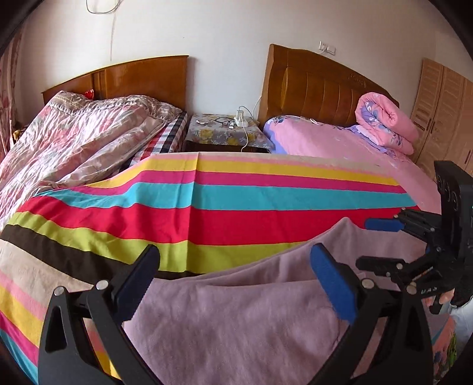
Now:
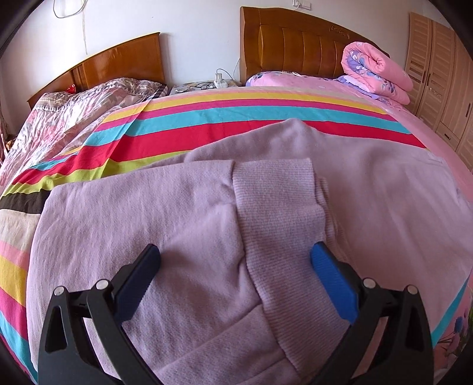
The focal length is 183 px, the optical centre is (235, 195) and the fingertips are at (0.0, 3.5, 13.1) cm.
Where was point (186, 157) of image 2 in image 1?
[281, 265]
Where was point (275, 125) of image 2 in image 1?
[336, 227]
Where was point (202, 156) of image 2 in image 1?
[294, 264]
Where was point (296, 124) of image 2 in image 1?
[348, 226]
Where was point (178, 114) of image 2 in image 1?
[240, 187]
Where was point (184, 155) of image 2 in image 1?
[278, 261]
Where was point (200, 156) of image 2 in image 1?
[292, 263]
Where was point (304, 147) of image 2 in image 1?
[352, 248]
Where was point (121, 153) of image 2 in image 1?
[196, 232]
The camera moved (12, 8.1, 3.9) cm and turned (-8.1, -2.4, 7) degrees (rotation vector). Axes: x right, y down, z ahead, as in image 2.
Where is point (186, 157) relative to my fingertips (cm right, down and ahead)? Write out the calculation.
Same point in image 1: (281, 265)
Lens distortion: small
Without the rotation = (281, 265) rotated by (8.1, 2.4, -7) degrees = (294, 231)
Disparity in x = 294 - 186 = 108 px
Pixels from centre = 294 - 235 = 59 px
Depth = (focal length * move right - pixels from centre * move ahead) / disparity = (183 * 12 - 59 * 3.9) / 108 = (2196 - 230.1) / 108 = 1965.9 / 108 = 18.2 cm
Right of the camera ~ -5.0 cm
Down from the camera ~ -3.9 cm
From the fingertips = (right, down, depth) - fingertips = (-5.0, -3.9, 18.2) - (0.0, 3.5, 13.1) = (-5.0, -7.4, 5.1) cm
Between the fingers? no
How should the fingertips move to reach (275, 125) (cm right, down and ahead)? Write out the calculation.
Same point in image 1: (336, 227)
Lens distortion: too large to triangulate
Estimated depth ~ 20.8 cm
Right of the camera ~ 4.9 cm
Down from the camera ~ -8.5 cm
From the fingertips = (right, down, depth) - fingertips = (4.9, -8.5, 20.8) - (0.0, 3.5, 13.1) = (4.9, -12.0, 7.7) cm
Between the fingers? no
